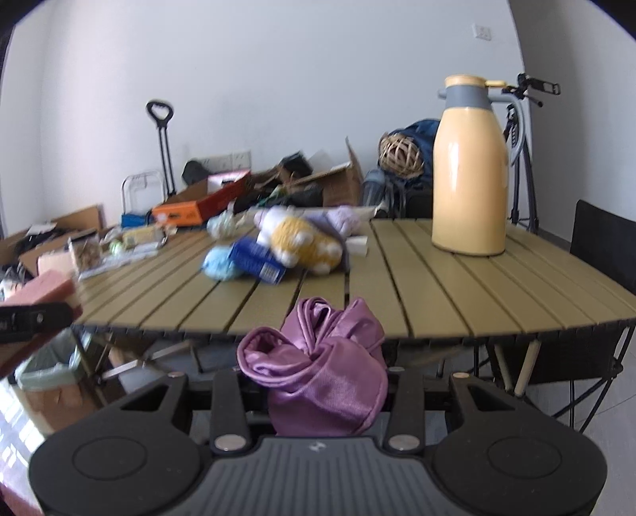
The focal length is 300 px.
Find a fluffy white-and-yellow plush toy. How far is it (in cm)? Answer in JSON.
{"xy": [292, 239], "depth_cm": 35.7}
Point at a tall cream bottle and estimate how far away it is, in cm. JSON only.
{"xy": [469, 149], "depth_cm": 38.5}
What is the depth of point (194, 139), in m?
1.203
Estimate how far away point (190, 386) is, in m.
0.089
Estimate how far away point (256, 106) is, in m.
1.137
